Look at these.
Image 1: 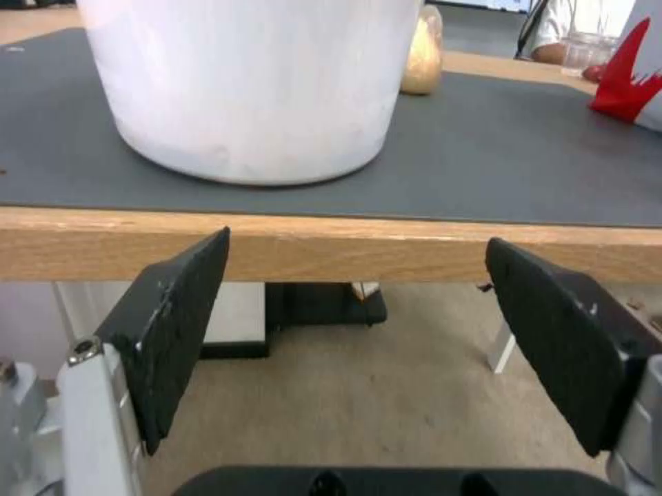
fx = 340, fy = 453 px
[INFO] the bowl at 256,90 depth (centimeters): 17.3
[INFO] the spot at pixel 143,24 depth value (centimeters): 16.0
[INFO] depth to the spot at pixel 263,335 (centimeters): 110.7
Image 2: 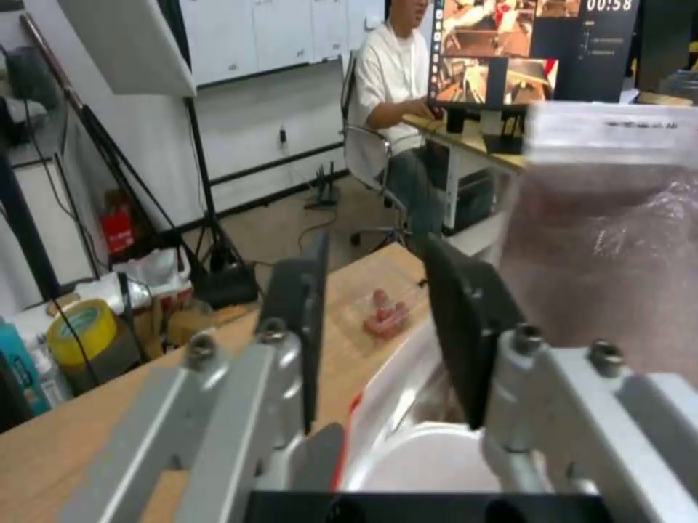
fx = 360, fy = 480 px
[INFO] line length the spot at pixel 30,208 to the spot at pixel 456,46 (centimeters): 165.3
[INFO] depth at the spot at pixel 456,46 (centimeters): 120.5
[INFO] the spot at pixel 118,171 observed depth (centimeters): 223.2
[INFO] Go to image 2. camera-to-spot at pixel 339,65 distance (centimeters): 299.8
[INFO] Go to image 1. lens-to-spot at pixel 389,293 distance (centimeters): 142.0
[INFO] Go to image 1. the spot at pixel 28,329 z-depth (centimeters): 89.9
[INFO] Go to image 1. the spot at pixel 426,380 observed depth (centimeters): 112.9
